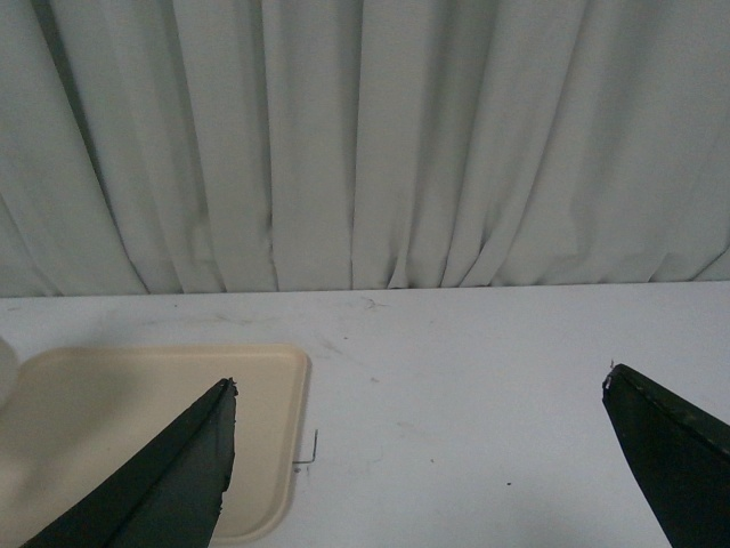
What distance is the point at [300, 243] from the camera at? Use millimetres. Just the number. 565
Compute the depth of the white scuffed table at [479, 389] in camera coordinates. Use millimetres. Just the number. 462
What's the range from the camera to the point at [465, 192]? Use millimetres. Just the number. 519
